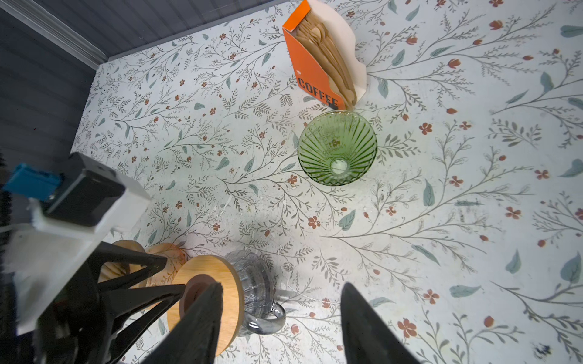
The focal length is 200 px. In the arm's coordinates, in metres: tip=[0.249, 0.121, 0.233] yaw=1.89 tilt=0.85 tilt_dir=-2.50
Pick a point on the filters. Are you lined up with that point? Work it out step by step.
Filters: pixel (328, 63)
Going straight down, the gripper lands at: (332, 264)
Gap right in the picture: about 0.026 m
Gap up in the picture: about 0.250 m
Picture right, in the arm's axes = (cos(yaw), sin(yaw)) = (cos(1.89), sin(1.89)) = (-0.314, 0.949)
Picture up, in the arm's axes = (-sin(yaw), cos(yaw)) = (-0.949, -0.314)
Move = gap right * picture right + gap up * picture up = 0.026 * (-0.314, 0.949) + 0.250 * (-0.949, -0.314) = (-0.245, -0.054) m
Goal = tip + move = (0.249, 0.121) + (-0.245, -0.054) = (0.004, 0.067) m
Length of the move = sqrt((-0.245)^2 + (-0.054)^2) = 0.251 m
Lined up (within 0.02 m)? 0.251 >= 0.02, so no
